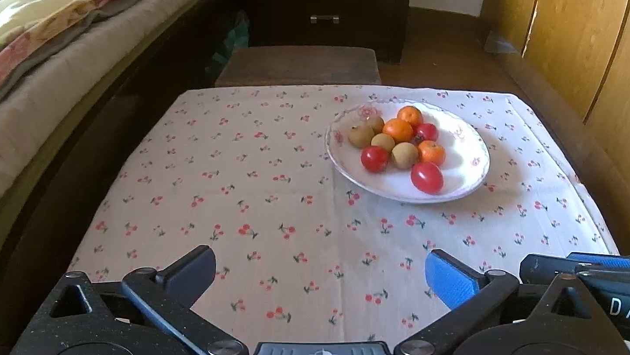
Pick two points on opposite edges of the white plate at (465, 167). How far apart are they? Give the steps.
Actual span ≈ 18.3 cm
Edge pixels: (326, 130), (487, 171)
Span in the image = √((487 - 326)² + (171 - 130)²) = 166 px
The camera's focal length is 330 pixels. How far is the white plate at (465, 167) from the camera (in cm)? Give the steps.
Depth = focal length × actual span / span in the image = 330 × 18.3 / 166 = 36.4 cm
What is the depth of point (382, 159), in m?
0.342
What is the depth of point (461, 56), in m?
1.209
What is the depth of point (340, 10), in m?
0.974
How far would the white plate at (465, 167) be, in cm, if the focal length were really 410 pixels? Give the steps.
Depth = focal length × actual span / span in the image = 410 × 18.3 / 166 = 45.2 cm
